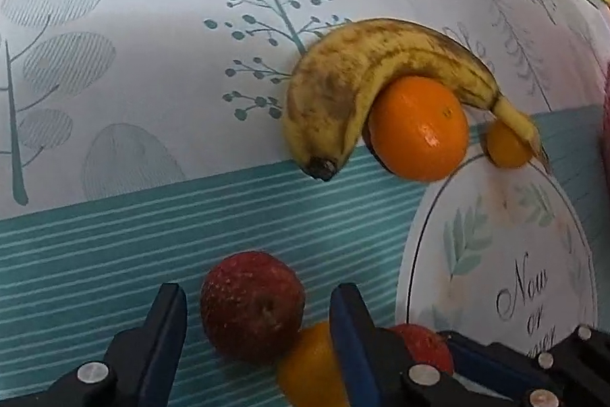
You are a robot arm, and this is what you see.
> If the photo were a map with north at the top, would the dark red fruit located at column 252, row 298 be north of the banana?
no
> With y growing downward, would a filter keeping objects whose y is smaller than the y of the banana keep the dark red fruit located at column 252, row 298?
no
